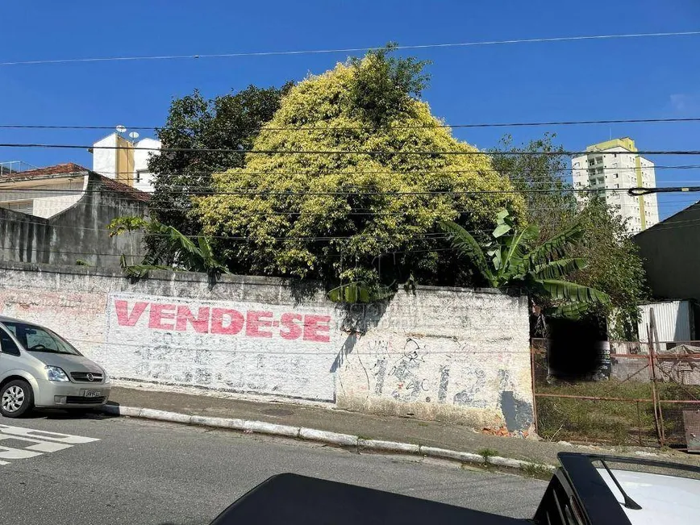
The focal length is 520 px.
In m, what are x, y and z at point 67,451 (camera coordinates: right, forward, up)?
(-3.61, 6.59, -2.41)

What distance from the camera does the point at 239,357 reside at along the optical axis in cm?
1196

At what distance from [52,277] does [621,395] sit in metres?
14.8

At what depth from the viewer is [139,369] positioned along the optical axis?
1239 cm

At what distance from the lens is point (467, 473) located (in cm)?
773

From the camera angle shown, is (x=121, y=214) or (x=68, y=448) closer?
(x=68, y=448)

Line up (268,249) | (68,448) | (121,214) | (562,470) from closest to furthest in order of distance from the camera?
(562,470) < (68,448) < (268,249) < (121,214)

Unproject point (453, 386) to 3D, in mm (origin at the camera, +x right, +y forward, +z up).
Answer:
(2195, 10938, -2629)

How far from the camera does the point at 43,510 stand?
15.1 feet

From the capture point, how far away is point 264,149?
13531 millimetres

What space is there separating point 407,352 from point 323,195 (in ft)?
12.6

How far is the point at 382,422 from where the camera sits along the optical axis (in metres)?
10.5

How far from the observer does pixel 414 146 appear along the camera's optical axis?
12.7 metres

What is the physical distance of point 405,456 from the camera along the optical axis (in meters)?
8.59

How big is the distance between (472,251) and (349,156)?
359 cm

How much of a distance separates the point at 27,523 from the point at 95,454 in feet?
7.52

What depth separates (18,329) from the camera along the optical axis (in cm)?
947

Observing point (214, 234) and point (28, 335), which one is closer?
point (28, 335)

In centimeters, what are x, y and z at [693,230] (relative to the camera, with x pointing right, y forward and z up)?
(1665, 2500, 156)

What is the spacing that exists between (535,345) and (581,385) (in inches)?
108

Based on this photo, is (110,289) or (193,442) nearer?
(193,442)

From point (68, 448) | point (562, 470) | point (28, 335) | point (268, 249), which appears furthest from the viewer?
point (268, 249)

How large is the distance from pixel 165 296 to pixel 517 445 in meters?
8.50
